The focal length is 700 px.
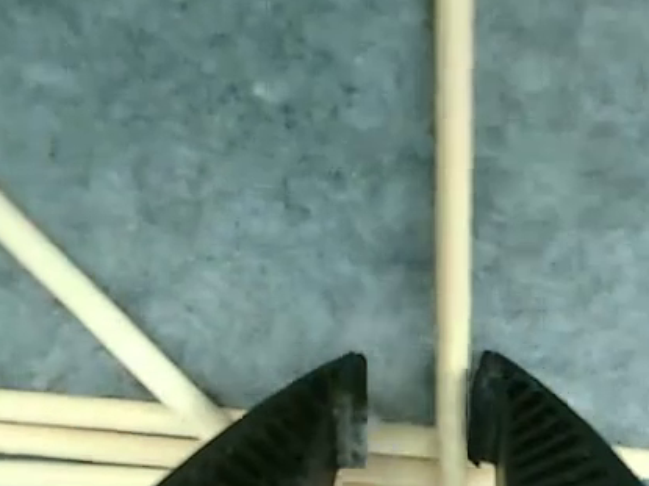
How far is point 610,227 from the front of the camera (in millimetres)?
115

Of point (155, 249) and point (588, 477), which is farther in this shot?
point (155, 249)

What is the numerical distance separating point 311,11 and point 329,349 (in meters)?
0.058

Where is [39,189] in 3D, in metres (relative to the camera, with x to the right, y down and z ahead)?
(-0.047, -0.009, 0.124)

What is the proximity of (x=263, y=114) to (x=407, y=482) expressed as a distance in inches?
2.81

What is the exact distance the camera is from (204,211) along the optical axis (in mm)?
122

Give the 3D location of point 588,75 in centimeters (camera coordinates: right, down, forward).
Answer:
(4.2, -2.7, 10.9)

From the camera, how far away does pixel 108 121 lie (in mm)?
119

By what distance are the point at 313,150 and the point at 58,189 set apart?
0.043 meters

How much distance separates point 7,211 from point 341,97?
0.192ft

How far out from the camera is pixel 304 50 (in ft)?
0.370

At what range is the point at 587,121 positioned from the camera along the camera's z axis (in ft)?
0.363

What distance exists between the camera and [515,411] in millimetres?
105

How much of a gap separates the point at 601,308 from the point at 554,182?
0.98 inches

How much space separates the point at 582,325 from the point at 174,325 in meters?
0.073

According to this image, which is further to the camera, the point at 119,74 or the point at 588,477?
the point at 119,74

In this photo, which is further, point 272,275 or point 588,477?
point 272,275

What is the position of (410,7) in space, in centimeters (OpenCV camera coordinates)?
(1.3, -3.7, 10.9)

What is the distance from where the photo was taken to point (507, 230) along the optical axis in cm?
11.8

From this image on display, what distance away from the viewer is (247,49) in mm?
114

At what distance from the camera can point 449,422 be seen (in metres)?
0.125
